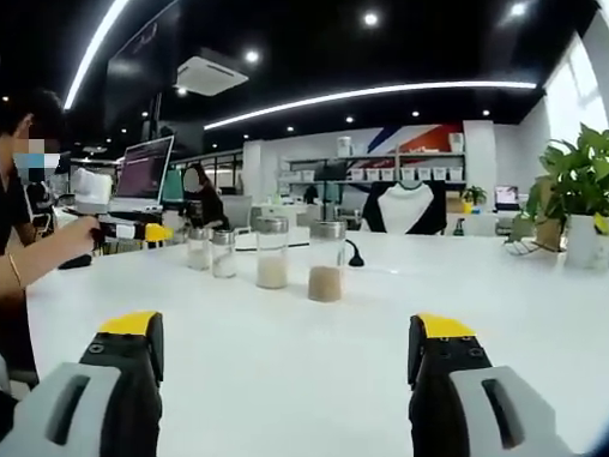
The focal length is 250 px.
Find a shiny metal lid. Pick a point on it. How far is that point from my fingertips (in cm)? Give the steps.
Where the fingertips would meet: at (307, 306), depth ≈ 12.8 cm
Shiny metal lid: at (325, 230), depth ≈ 36.1 cm
Ahead = object depth − fingertip depth = 36.1 − 12.8 = 23.3 cm
Right of the fingertips ≈ 4.6 cm
Down from the fingertips ≈ -1.6 cm
Distance = √(ahead² + right² + down²) = √(23.3² + 4.6² + (-1.6)²) = 23.8 cm
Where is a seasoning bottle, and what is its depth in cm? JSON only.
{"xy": [273, 228], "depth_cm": 41.4}
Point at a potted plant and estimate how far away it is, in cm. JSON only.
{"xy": [474, 197], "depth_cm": 243.8}
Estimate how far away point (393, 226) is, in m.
1.158
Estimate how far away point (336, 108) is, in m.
5.164
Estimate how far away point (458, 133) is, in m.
4.034
